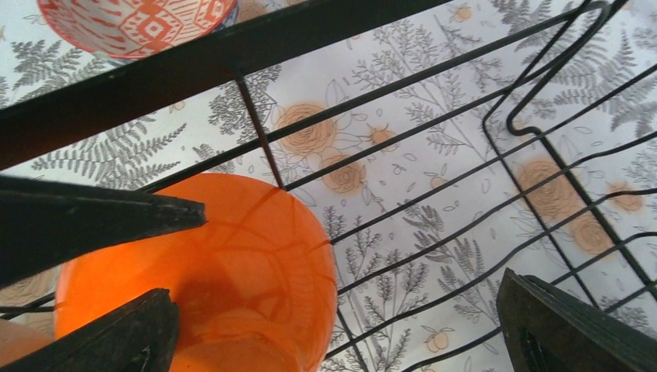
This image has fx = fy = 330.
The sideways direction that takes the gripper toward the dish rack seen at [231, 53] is left.
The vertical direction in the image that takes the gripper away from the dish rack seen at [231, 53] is down.
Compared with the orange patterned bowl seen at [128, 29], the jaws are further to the right in the image.
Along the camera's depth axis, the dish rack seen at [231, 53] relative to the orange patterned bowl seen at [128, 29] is closer.
